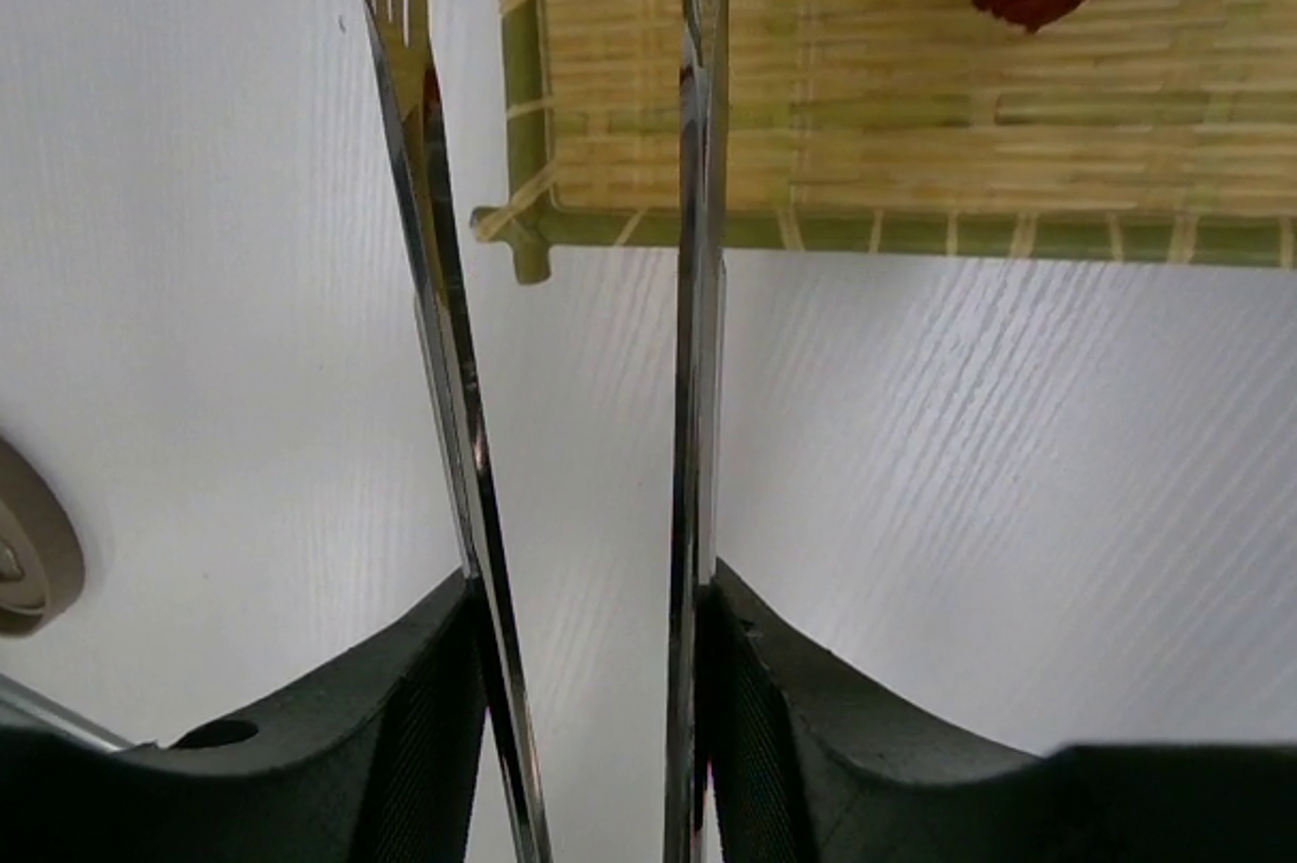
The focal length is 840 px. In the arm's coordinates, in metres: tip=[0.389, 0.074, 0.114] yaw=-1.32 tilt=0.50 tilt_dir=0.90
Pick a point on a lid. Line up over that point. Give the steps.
Lid: pixel (7, 569)
Where the gripper would land: (706, 371)
Offset right in the picture ~ -0.334 m
Offset up in the picture ~ -0.153 m
Picture right, in the arm's axes = (cos(yaw), sin(yaw)) = (cos(-1.32), sin(-1.32)) = (0.248, -0.969)
Picture up, in the arm's axes = (-sin(yaw), cos(yaw)) = (0.969, 0.248)
Move = offset right * picture right + offset up * picture up = -0.334 * (0.248, -0.969) + (-0.153) * (0.969, 0.248) = (-0.231, 0.286) m
New position = tip + move = (0.389, 0.074) + (-0.231, 0.286) = (0.158, 0.360) m
Distance to move = sqrt((-0.231)**2 + 0.286**2) = 0.368 m
Already lined up (within 0.02 m)? 0.368 >= 0.02, so no
